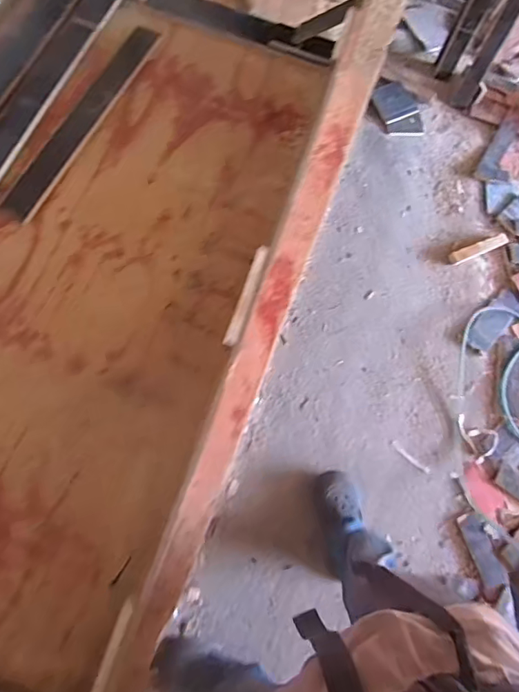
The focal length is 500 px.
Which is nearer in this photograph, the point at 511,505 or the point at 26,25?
the point at 26,25

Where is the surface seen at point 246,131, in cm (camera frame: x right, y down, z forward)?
(-2.6, -44.7, 100.8)

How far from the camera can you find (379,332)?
161.8cm

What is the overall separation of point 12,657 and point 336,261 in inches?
51.68

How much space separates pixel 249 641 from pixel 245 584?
0.415ft

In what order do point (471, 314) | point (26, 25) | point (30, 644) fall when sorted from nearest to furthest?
point (30, 644), point (26, 25), point (471, 314)

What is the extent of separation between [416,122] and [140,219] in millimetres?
1327

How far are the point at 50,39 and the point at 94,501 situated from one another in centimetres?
89.7

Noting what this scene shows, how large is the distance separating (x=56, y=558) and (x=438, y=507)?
43.06 inches

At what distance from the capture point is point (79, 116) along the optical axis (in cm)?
94.3

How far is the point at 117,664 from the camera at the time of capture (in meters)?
0.636

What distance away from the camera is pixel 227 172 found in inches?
38.51

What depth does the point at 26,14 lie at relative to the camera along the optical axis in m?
0.993

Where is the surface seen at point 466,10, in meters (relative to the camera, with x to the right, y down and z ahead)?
(0.751, -1.214, 1.726)

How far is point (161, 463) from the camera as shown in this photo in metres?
0.805

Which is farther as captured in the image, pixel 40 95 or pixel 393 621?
pixel 40 95

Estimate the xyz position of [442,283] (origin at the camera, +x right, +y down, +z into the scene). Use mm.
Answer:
(608, -212, 1685)

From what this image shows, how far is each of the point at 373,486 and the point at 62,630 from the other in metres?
0.963

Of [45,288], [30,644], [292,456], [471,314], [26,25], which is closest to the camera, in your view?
[30,644]

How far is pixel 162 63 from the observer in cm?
100.4

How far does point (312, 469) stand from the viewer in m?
1.440

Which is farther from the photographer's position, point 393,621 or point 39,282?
point 39,282

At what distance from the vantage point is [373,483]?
150.0 cm
